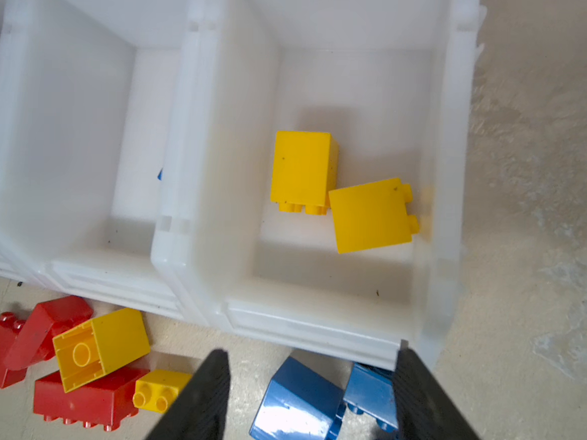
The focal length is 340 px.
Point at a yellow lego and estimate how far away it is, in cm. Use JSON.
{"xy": [108, 342], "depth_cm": 21.0}
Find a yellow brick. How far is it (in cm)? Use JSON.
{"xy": [373, 220], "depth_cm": 17.8}
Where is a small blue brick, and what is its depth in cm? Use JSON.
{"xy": [295, 428], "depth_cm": 18.0}
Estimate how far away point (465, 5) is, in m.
0.133
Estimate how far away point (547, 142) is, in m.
0.192
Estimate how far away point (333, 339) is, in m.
0.171
